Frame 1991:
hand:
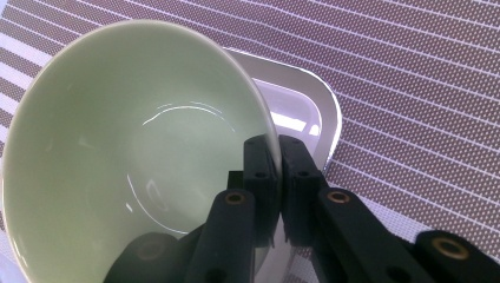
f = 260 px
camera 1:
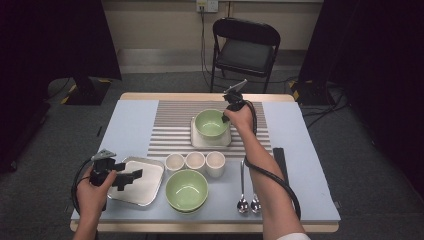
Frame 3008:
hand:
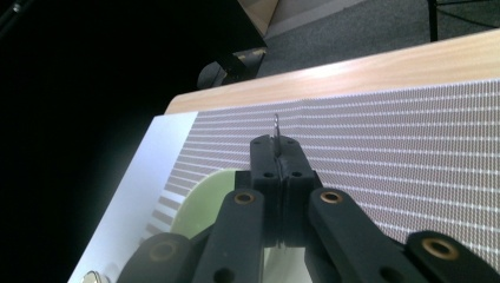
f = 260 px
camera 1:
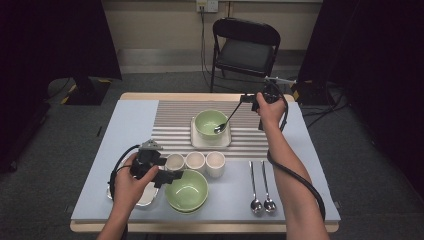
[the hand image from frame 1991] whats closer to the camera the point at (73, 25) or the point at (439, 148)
point at (439, 148)
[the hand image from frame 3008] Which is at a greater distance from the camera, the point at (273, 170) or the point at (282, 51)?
point at (282, 51)
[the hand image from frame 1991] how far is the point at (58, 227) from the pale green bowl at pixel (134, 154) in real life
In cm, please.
6.4
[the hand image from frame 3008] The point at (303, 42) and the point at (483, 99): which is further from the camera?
point at (303, 42)
